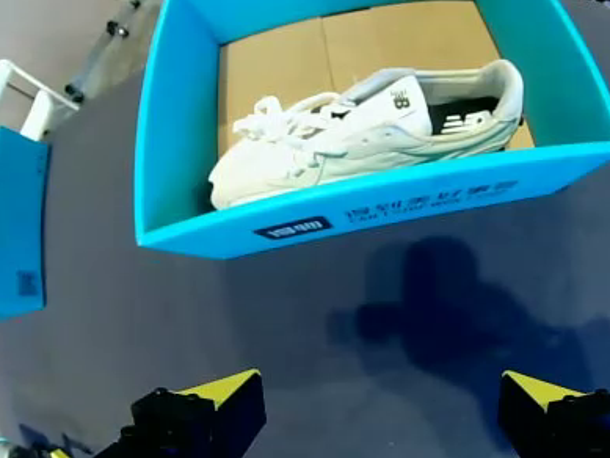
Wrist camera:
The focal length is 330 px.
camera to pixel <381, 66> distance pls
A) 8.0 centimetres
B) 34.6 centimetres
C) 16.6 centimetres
B)
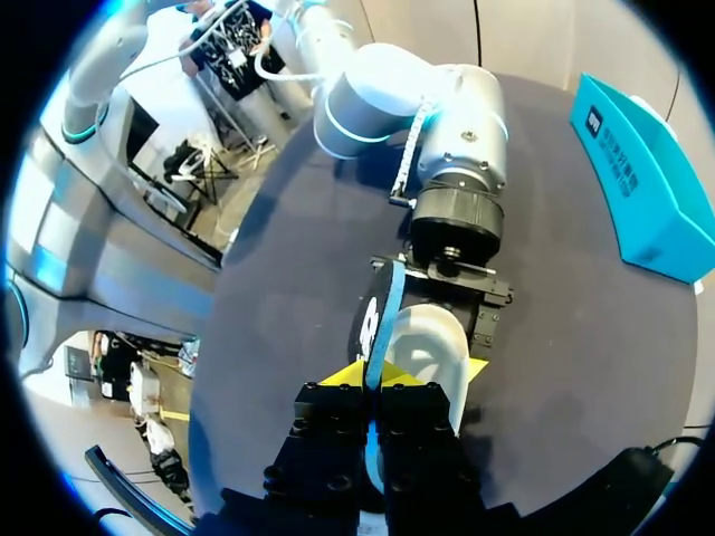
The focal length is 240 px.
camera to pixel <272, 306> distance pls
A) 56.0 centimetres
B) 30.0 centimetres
B)
